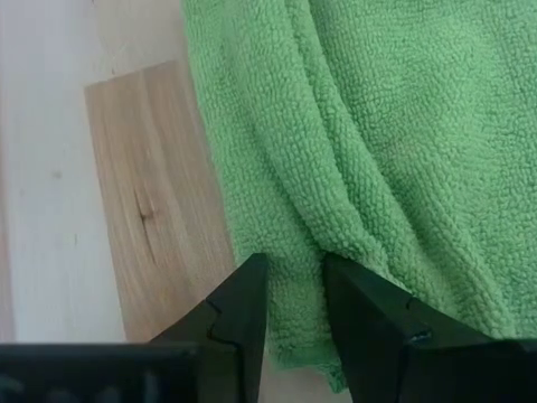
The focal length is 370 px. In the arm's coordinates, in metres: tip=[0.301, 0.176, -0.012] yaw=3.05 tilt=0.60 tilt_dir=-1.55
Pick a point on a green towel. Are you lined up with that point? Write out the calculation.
Green towel: at (295, 242)
Where the gripper would land if lowered straight down: (294, 265)
Gap right in the image ≈ 0.000 m
Gap up in the image ≈ 0.006 m
Image right, in the arm's axes = (cos(yaw), sin(yaw)) = (cos(3.05), sin(3.05)) = (-0.996, 0.091)
Image up, in the arm's axes = (-sin(yaw), cos(yaw)) = (-0.091, -0.996)
Move = gap right × image right + gap up × image up = 0.000 × (-0.996, 0.091) + 0.006 × (-0.091, -0.996) = (-0.001, -0.006) m
New position = tip + move = (0.301, 0.176) + (-0.001, -0.006) = (0.300, 0.170) m
Length of the move = √((-0.001)² + (-0.006)²) = 0.006 m
Lined up (within 0.02 m)? 0.006 < 0.02, so yes
